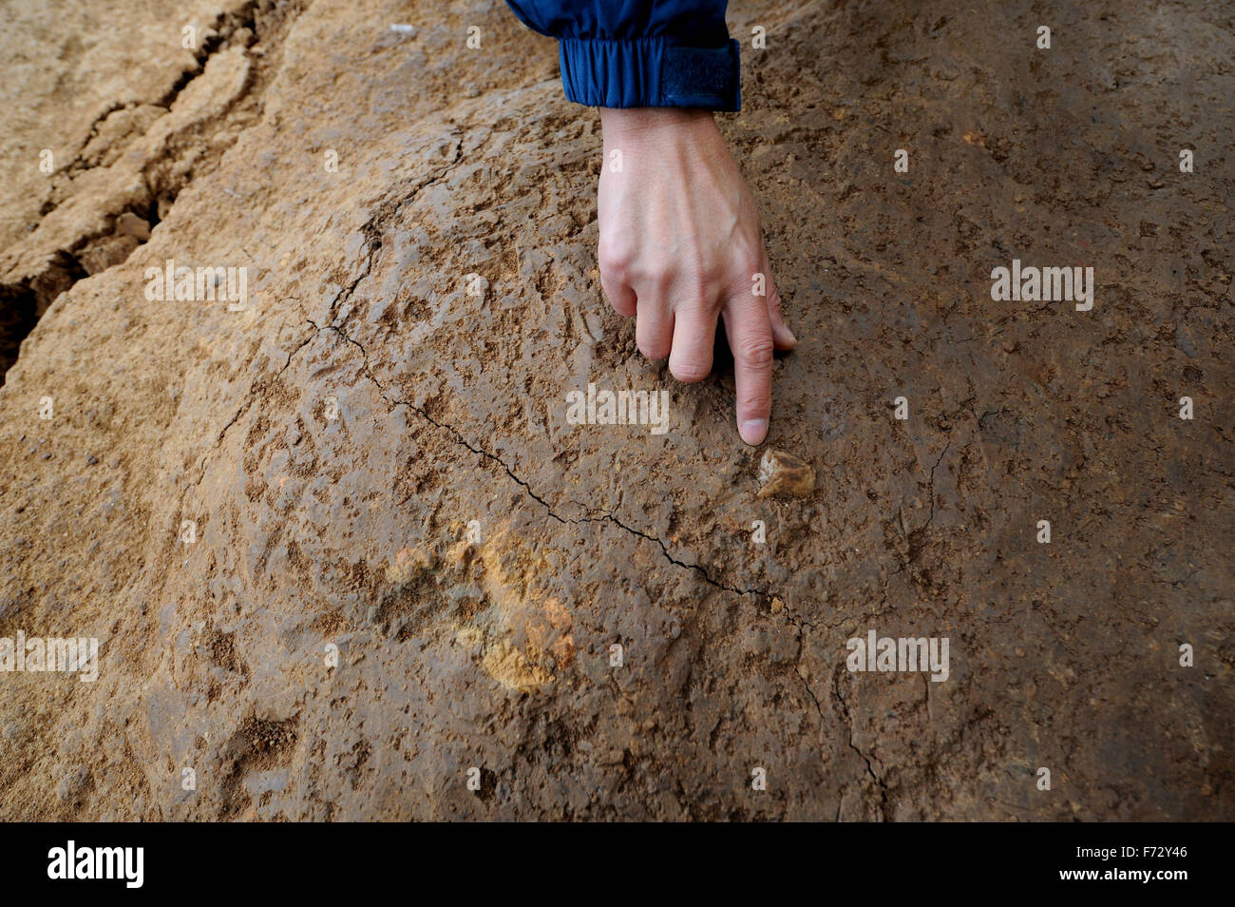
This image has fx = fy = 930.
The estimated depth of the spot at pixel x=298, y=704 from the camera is 52.2 cm.
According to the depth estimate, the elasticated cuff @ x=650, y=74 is 48.9 cm from the camera.
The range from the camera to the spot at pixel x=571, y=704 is 50.1 cm.
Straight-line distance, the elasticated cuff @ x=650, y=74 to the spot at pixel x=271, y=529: 34.0 cm.
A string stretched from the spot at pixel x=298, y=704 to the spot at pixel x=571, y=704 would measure 15.6 cm.
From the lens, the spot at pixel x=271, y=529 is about 55.6 cm away.
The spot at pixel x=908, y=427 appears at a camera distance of 56.2 cm.
